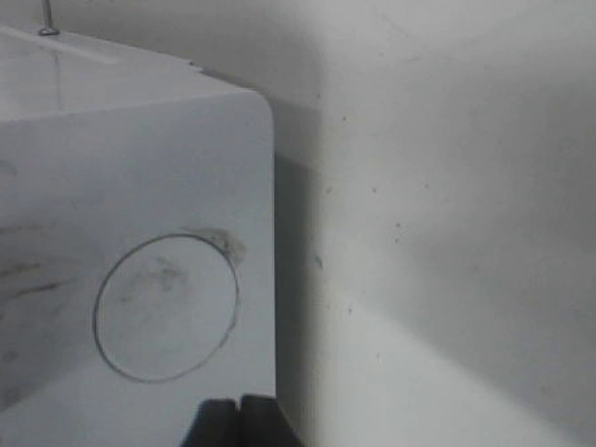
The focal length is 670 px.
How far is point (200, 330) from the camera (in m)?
0.159
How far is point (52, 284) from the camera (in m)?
0.137
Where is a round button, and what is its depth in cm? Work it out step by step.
Position in the image: (166, 308)
Endpoints: (108, 365), (223, 250)
Apparent size = √((223 - 108)² + (365 - 250)²) = 163 px
Physical size ≈ 3.6 cm
Depth = focal length · physical size / apparent size = 670 · 3.6 / 163 = 14.8 cm
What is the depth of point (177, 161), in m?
0.143
